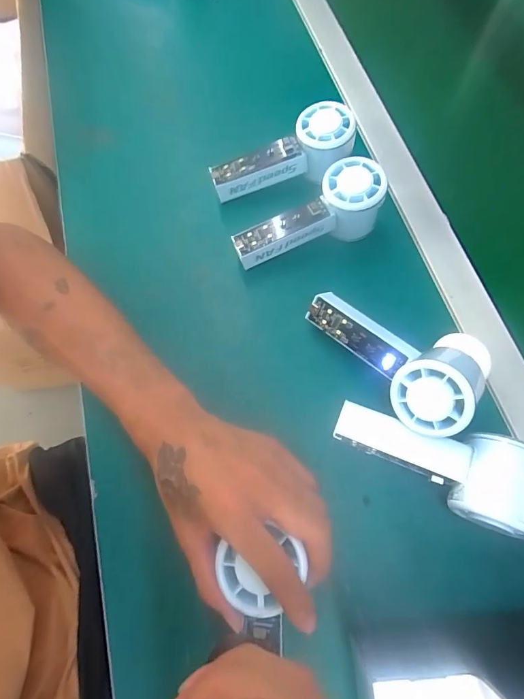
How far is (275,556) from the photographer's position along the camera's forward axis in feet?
0.74

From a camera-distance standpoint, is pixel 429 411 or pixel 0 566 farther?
pixel 0 566

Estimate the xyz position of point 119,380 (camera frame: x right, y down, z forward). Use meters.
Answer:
(-0.108, 0.024, 0.294)

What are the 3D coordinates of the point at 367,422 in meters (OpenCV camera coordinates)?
(0.084, 0.058, 0.303)

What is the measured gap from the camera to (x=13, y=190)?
0.42 meters

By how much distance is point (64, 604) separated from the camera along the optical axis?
39.6cm

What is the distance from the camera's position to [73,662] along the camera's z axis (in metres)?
0.38

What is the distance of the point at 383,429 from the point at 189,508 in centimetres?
15.5

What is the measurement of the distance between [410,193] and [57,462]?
507mm

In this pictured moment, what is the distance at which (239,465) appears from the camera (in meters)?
0.26

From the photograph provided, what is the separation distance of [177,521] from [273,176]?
1.088 feet

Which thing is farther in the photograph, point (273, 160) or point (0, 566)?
point (273, 160)

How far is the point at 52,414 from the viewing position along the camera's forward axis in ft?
3.76

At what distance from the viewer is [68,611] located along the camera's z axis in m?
0.40

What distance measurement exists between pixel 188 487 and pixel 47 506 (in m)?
0.27

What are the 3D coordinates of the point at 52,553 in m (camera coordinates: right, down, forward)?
(-0.218, 0.213, 0.409)

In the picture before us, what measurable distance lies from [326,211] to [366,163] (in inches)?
2.14

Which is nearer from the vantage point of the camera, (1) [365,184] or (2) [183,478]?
(2) [183,478]

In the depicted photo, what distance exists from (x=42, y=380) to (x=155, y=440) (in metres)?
0.82

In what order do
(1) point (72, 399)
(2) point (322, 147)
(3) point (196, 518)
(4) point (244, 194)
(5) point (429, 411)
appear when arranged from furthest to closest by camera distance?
(1) point (72, 399) > (4) point (244, 194) > (2) point (322, 147) > (5) point (429, 411) > (3) point (196, 518)

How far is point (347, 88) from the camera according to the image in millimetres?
502

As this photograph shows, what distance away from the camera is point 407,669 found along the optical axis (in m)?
0.21

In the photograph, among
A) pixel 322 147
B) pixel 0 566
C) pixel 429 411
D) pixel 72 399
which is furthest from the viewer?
pixel 72 399
